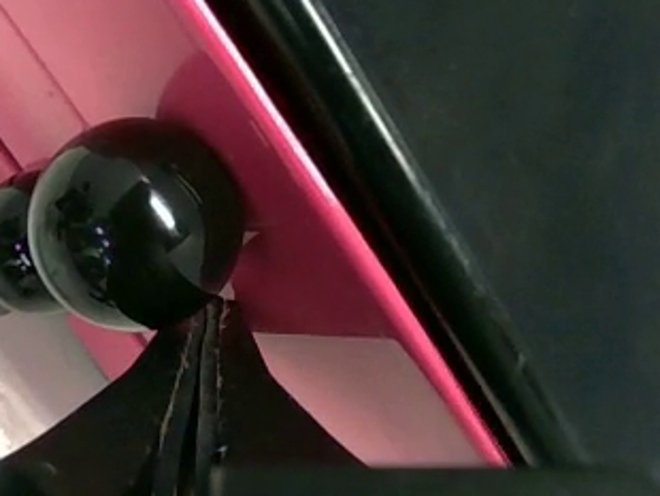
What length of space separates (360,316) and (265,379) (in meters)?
0.018

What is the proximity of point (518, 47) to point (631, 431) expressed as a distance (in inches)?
2.22

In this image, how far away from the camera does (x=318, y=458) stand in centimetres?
8.1

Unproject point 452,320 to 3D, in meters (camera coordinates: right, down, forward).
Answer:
(0.016, 0.009, 0.110)

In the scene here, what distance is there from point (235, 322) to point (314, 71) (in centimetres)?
4.7

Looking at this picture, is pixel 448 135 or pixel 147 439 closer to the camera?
pixel 147 439

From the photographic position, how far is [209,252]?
0.116 m

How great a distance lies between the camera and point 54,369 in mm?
256

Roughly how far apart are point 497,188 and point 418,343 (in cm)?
2.3

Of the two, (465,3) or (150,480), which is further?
(465,3)

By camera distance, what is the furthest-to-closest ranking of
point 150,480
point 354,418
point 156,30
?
1. point 354,418
2. point 156,30
3. point 150,480

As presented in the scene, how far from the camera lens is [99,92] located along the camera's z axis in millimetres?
133

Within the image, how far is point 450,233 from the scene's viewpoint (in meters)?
0.107

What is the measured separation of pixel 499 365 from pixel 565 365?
0.011 metres

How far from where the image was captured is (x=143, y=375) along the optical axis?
105 mm

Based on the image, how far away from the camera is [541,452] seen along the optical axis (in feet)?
0.380

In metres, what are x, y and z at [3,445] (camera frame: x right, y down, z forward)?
(-0.099, 0.060, 0.246)

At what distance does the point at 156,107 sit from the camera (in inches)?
4.80

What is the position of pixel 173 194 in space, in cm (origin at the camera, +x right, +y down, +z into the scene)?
(-2.1, -0.7, 11.2)

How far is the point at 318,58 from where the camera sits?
99 millimetres

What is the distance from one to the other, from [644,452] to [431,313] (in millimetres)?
40

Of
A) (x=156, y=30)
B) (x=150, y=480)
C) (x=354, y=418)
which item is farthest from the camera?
(x=354, y=418)
